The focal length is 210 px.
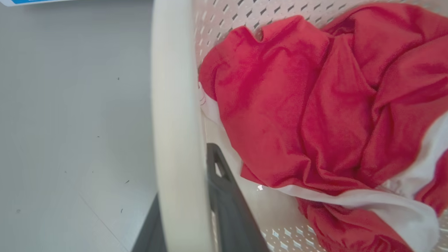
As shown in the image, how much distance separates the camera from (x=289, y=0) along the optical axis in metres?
0.164

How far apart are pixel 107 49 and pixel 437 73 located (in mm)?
261

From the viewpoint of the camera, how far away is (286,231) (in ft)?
0.641

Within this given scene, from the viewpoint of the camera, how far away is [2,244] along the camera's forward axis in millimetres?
165

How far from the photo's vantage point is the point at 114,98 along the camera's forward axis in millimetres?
185

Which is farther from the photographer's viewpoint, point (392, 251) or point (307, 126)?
point (307, 126)

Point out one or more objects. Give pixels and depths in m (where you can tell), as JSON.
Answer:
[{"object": "white handle", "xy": [172, 99]}, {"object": "garment", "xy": [316, 99], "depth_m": 0.185}]

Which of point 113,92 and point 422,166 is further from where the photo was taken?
point 113,92

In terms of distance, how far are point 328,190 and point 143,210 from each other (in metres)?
0.160

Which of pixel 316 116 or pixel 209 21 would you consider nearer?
pixel 209 21

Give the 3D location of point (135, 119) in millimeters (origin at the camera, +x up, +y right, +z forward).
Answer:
(6, -82, 190)

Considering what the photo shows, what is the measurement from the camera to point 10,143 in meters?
0.165

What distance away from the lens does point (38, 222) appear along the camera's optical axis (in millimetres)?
172

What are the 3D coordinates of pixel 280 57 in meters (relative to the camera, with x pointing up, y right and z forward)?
(0.061, 0.050, 0.191)

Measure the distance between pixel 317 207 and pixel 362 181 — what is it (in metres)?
0.040

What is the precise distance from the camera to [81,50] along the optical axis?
0.176 metres

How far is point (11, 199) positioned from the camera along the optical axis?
0.545 feet

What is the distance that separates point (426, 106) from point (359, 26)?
0.078m
